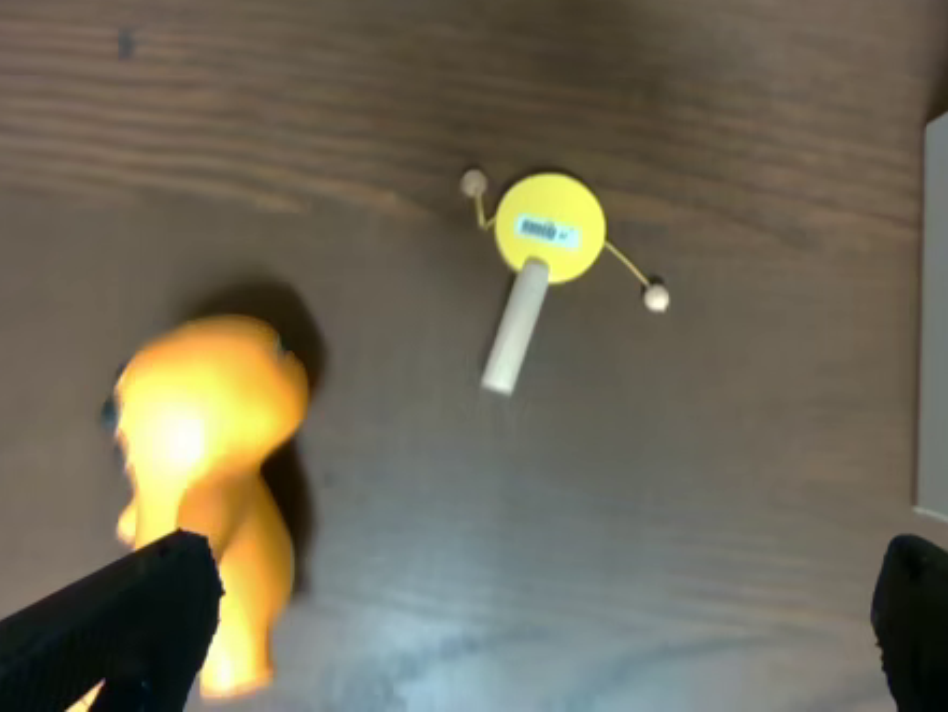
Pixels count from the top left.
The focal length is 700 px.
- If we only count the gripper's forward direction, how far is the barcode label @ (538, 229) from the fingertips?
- roughly 23.1 centimetres
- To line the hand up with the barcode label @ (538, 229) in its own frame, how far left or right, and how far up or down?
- right by 0.1 centimetres and down by 2.7 centimetres
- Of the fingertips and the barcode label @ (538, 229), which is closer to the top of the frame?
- the barcode label @ (538, 229)
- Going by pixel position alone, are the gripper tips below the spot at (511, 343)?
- yes
